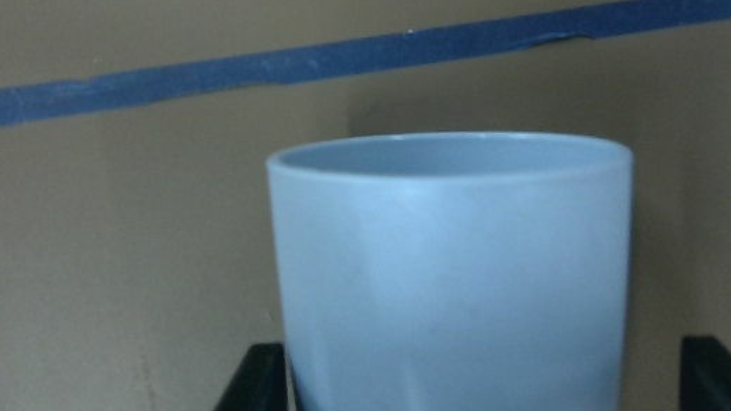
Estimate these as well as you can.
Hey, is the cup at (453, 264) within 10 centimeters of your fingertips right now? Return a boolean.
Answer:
true
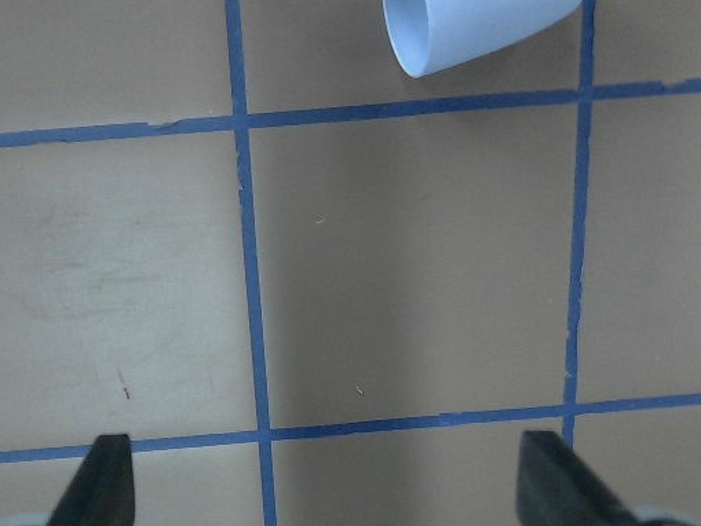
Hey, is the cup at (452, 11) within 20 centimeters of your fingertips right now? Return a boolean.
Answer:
false
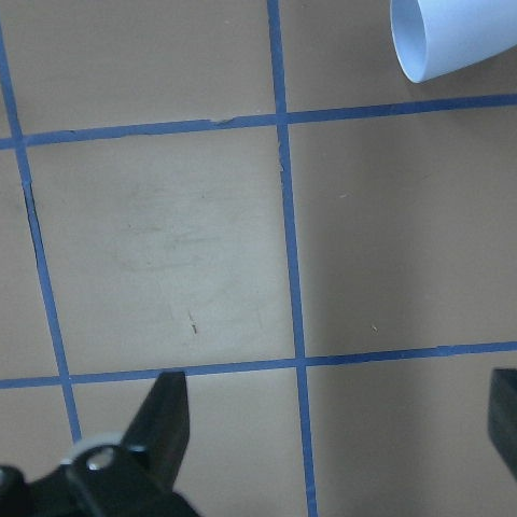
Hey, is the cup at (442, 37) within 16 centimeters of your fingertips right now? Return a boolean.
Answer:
false
